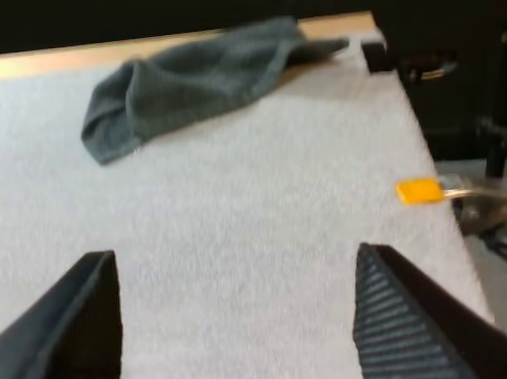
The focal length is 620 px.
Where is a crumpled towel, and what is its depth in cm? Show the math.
Location: (200, 83)
Edges: (82, 127), (303, 34)
Apparent size = √((303 - 82)² + (127 - 34)²) = 240 px
Physical size ≈ 25.9 cm
Distance = focal length · physical size / apparent size = 620 · 25.9 / 240 = 66.9 cm
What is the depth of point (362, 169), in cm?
55.2
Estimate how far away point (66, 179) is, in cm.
59.8
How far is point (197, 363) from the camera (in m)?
0.435
